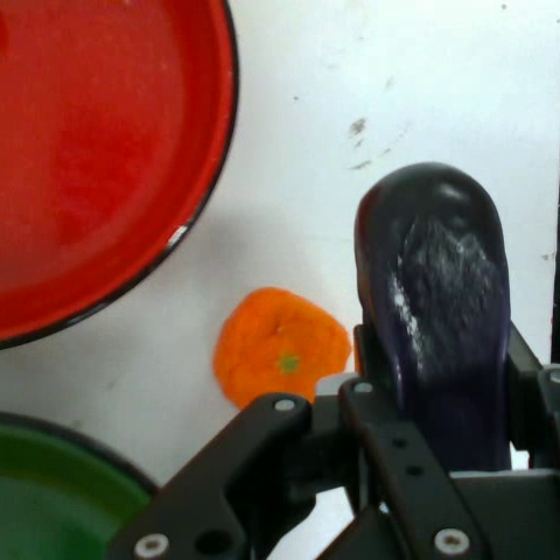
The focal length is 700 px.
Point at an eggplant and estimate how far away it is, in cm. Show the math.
Location: (432, 268)
Endpoints: (364, 324), (509, 313)
Size in pixels = sqrt((509 - 364)^2 + (324 - 313)^2) = 145 px
Physical size ≈ 3.6 cm
Depth = focal length * physical size / size in pixels = 700 * 3.6 / 145 = 17.4 cm
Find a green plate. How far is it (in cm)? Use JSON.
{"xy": [40, 492], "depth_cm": 29.7}
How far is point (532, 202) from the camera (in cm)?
36.8
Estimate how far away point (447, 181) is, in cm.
17.6
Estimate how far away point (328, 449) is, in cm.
14.6
